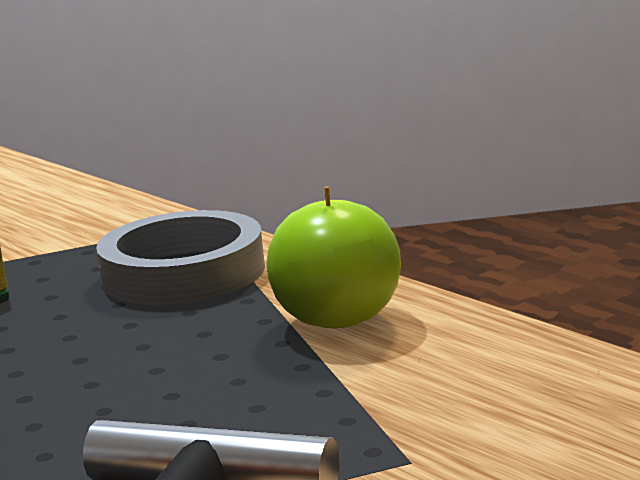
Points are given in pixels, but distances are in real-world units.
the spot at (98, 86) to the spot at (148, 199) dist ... 229cm
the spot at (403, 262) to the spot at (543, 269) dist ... 31cm
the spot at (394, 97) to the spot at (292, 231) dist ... 259cm
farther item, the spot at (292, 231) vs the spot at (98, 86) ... The spot at (98, 86)
